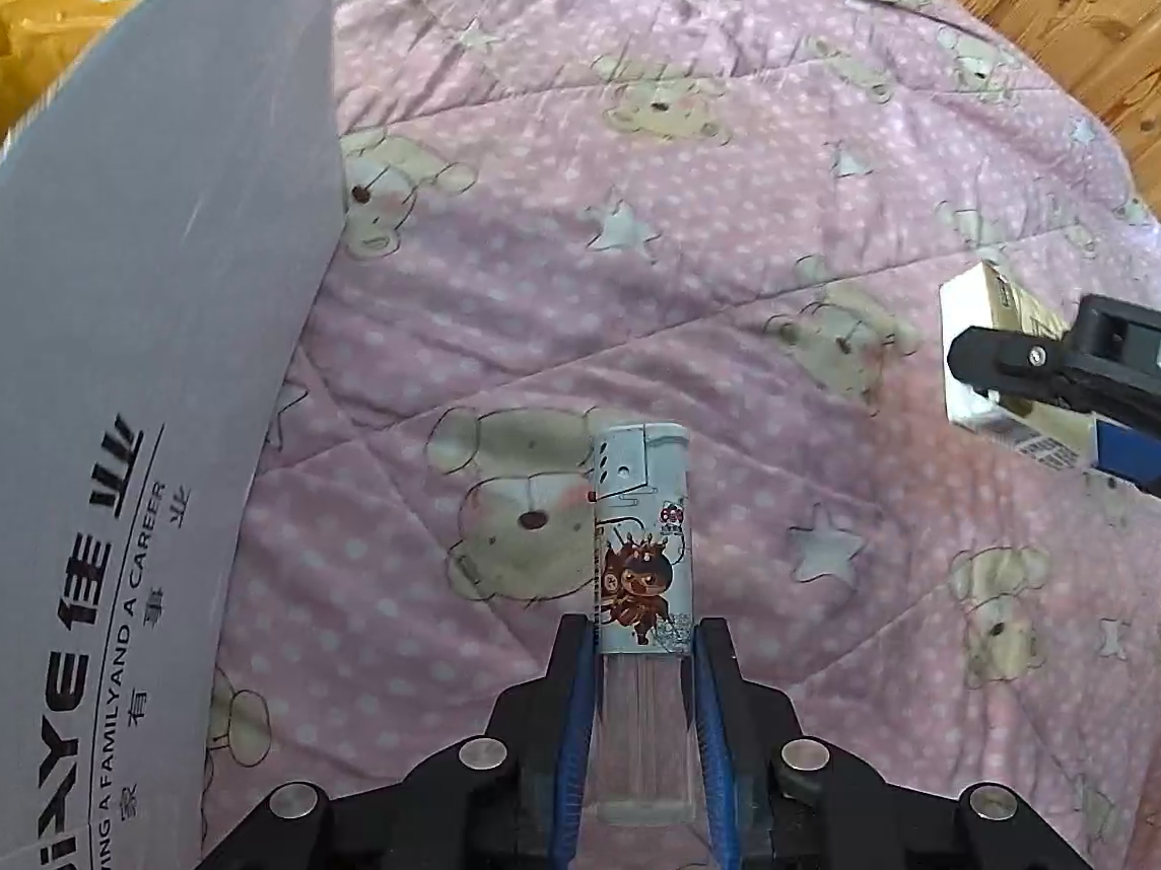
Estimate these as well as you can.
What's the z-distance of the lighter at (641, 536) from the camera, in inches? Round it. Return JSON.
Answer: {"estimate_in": 5}
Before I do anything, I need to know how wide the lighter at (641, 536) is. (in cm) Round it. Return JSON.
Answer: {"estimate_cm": 2}
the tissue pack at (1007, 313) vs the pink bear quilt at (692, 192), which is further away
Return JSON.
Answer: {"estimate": "pink bear quilt"}
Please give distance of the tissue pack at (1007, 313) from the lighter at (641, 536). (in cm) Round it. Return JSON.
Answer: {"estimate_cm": 14}
